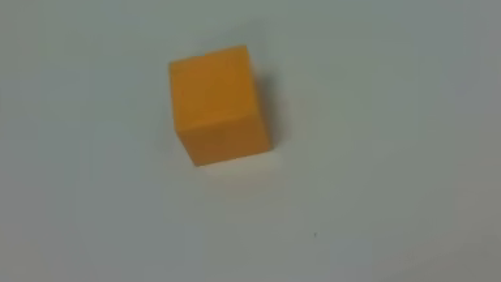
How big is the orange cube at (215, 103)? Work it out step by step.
Real size ≈ 4.6 cm
Endpoints: (203, 56), (230, 160)
Size in pixels = √((230 - 203)² + (160 - 56)²) = 107 px
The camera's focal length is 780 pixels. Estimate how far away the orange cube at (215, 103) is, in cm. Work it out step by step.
Depth = focal length × real size / size in pixels = 780 × 4.6 / 107 = 33.5 cm
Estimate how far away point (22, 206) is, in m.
0.348
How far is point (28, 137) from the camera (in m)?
0.370
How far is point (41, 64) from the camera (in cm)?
39.5
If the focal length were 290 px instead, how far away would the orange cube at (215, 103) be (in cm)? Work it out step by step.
Depth = focal length × real size / size in pixels = 290 × 4.6 / 107 = 12.5 cm
